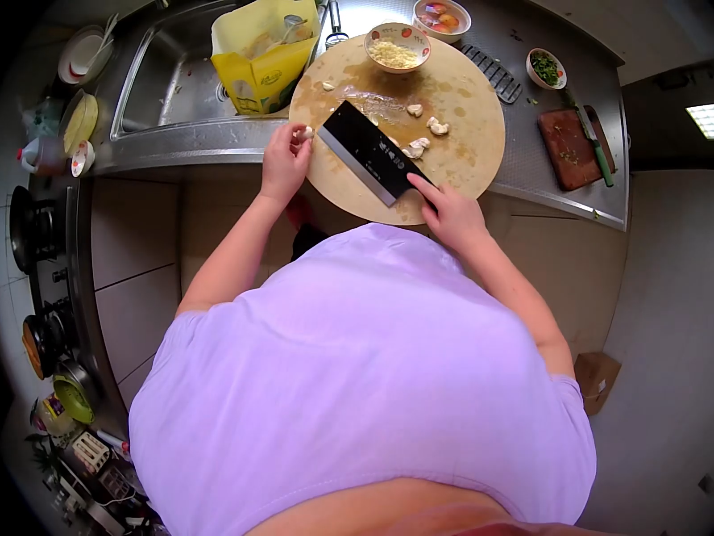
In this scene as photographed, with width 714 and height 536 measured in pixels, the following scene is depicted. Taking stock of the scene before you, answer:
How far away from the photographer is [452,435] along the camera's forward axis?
0.14 m

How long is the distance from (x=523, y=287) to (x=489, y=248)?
7.8 cm

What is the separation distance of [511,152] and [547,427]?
1.756ft

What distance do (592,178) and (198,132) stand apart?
0.94m

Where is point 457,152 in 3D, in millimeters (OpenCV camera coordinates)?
(175, -207, 434)

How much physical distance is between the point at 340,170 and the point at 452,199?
7.57 inches

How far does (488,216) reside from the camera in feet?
4.00

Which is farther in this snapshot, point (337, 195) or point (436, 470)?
point (337, 195)

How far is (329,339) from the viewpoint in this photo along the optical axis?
0.19 meters

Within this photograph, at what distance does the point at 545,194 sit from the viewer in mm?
497

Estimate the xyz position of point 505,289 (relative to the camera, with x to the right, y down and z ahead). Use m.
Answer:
(0.209, 0.030, 0.349)

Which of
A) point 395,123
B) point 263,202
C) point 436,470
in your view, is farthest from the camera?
point 395,123

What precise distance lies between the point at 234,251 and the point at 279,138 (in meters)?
0.18

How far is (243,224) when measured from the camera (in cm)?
36.5

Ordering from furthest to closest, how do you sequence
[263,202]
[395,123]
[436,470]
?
1. [395,123]
2. [263,202]
3. [436,470]

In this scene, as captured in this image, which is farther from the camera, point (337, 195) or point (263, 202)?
point (337, 195)

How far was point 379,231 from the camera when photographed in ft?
1.37

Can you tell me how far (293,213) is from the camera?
1.21 metres

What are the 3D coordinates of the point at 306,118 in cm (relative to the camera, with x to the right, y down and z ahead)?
(-9.3, -26.2, 43.0)

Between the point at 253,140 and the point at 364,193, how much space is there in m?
0.27

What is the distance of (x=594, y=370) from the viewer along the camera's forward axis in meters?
1.29

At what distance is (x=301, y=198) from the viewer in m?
1.25

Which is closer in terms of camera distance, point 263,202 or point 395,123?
point 263,202
